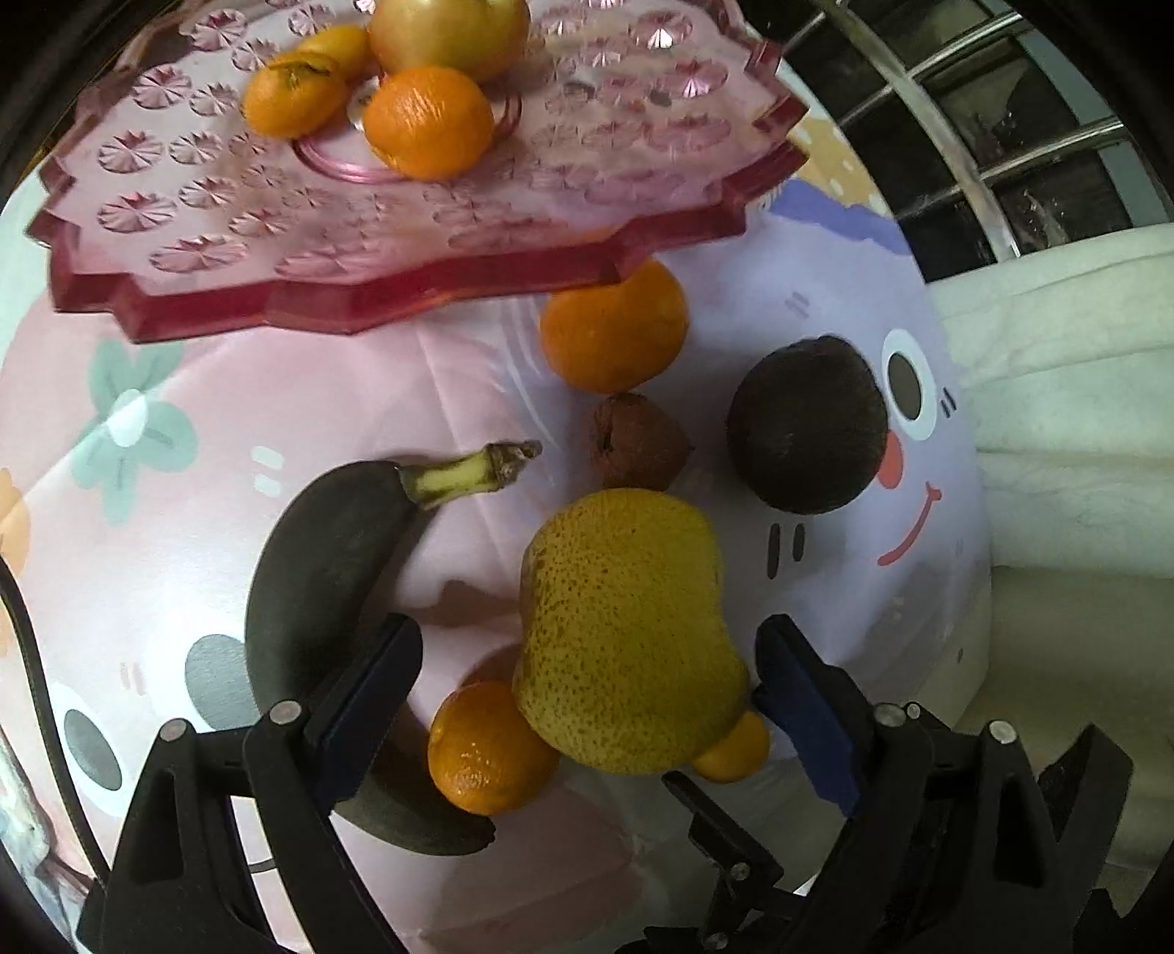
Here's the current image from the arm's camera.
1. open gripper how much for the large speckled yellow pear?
About 1.7 inches.
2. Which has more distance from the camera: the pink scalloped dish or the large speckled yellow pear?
The pink scalloped dish.
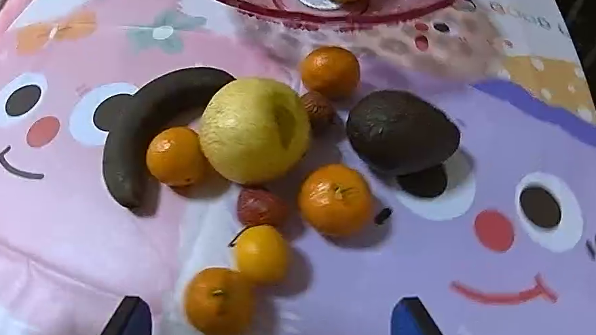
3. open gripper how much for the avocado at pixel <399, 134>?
About 2.5 inches.
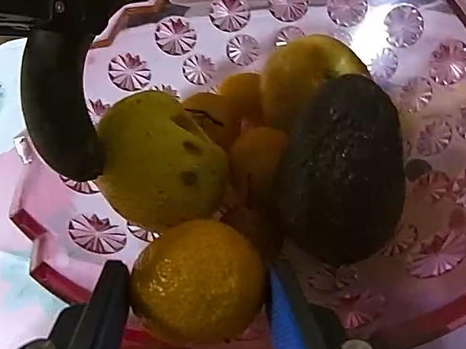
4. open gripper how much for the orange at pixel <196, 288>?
About 1.5 inches.
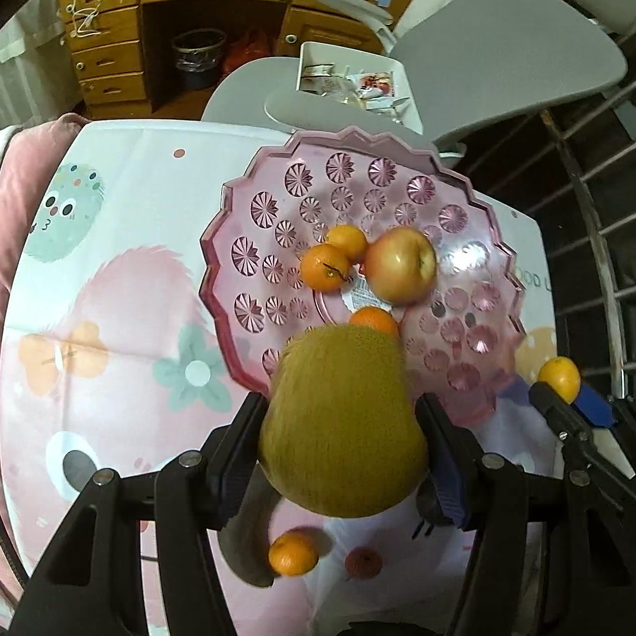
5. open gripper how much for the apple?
About 2.5 inches.
